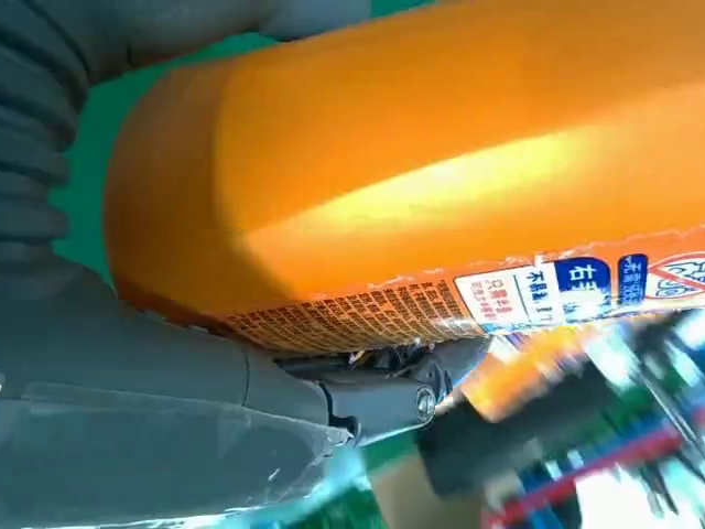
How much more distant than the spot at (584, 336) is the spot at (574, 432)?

16.0 cm

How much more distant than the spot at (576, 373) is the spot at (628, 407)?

155.8 cm

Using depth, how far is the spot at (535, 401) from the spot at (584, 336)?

14.8 cm

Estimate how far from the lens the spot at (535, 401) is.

56.9 cm

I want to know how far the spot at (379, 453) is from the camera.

71.6 cm

